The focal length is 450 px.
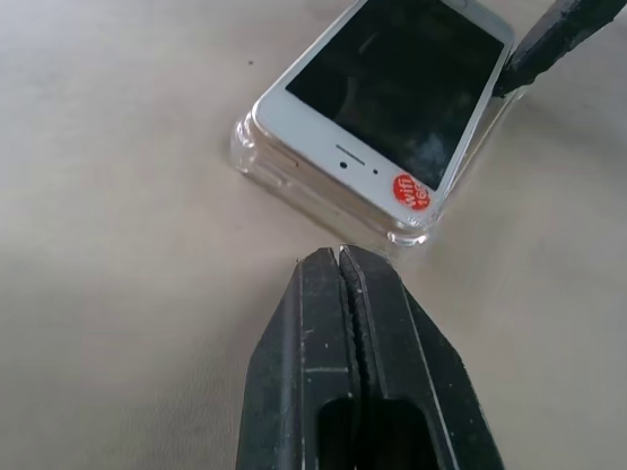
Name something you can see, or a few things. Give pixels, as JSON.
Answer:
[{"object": "clear plastic phone case", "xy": [275, 172]}]

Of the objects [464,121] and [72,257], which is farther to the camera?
[464,121]

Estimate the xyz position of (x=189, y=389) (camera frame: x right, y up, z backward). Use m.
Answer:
(-0.024, -0.030, -0.085)

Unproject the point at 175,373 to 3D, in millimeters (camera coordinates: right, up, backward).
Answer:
(-27, -27, -86)

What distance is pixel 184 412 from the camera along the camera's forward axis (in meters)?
0.083

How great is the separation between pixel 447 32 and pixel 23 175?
147 mm

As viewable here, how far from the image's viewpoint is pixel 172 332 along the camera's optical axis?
0.091 meters

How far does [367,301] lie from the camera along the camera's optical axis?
0.231ft

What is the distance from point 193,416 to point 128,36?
11.7cm

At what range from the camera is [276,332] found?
73mm

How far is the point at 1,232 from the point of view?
92 millimetres

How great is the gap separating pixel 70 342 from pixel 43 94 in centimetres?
7.0

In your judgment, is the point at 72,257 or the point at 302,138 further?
the point at 302,138

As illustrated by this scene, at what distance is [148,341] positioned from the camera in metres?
0.088

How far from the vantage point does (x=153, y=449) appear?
78 mm

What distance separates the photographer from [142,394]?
83 millimetres

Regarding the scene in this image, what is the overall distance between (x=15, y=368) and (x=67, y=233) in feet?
0.099

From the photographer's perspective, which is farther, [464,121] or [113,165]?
[464,121]
